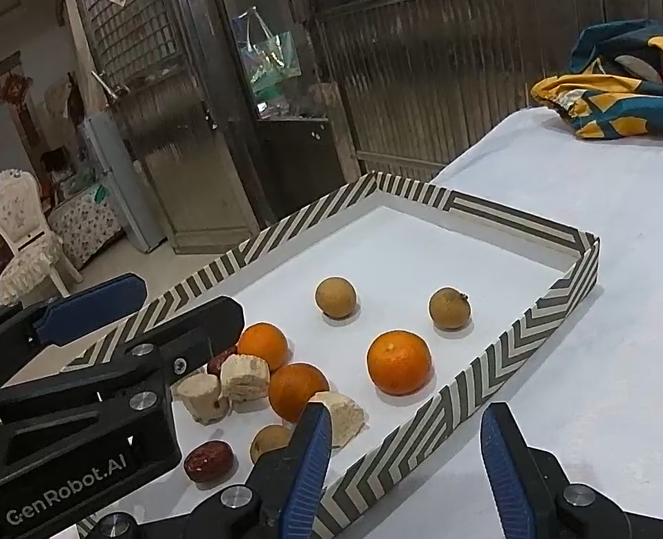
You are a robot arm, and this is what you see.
1. Report the point-to-point distance between the striped-rim tray @ (x=465, y=391) and the spot at pixel (x=332, y=280).
A: 8.0 cm
B: 12.8 cm
B
2. Which sits further from the lens, the striped-rim tray @ (x=465, y=391) or the spot at pixel (x=323, y=58)?
A: the striped-rim tray @ (x=465, y=391)
B: the spot at pixel (x=323, y=58)
B
3. Give the depth of the spot at pixel (x=158, y=187) relative to the camera.
A: 231.3 cm
B: 156.0 cm
C: 70.9 cm
D: 105.2 cm
A
4. From where this photo was taken, how far away is the spot at pixel (x=399, y=5)?
A: 21.2 cm
B: 41.1 cm
C: 79.5 cm
D: 153.8 cm
C
5. Based on this photo, what's the distance between the spot at pixel (x=309, y=382) and the spot at pixel (x=399, y=5)?
A: 62.3 cm
B: 88.2 cm
B
